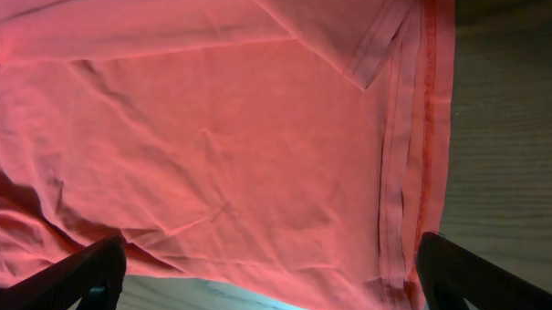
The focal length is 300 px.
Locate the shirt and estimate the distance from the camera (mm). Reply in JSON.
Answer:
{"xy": [207, 143], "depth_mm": 275}

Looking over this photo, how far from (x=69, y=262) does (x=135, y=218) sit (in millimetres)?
265

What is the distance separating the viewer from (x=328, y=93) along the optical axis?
0.238 metres

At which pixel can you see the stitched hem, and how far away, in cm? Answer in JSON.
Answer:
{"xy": [417, 170], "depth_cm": 23.1}

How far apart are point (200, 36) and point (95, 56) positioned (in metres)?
0.119

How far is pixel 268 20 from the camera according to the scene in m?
0.238

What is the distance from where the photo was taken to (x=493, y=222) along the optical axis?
226 mm

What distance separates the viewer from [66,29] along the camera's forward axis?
291mm

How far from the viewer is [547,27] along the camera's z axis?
7.66 inches

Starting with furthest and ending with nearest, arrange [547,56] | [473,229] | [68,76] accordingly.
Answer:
1. [68,76]
2. [473,229]
3. [547,56]

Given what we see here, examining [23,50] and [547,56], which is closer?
[547,56]

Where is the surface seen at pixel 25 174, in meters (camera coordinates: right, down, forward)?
(-0.305, 0.024, 0.350)

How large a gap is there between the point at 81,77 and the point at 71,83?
1.6 cm

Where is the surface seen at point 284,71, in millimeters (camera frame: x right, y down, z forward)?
(7, -69, 243)

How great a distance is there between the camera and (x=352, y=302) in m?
0.262

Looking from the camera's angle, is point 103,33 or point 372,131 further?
point 103,33

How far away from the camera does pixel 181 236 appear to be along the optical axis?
301 mm

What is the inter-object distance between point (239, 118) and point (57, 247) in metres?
0.268

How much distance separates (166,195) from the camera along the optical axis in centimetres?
29.9
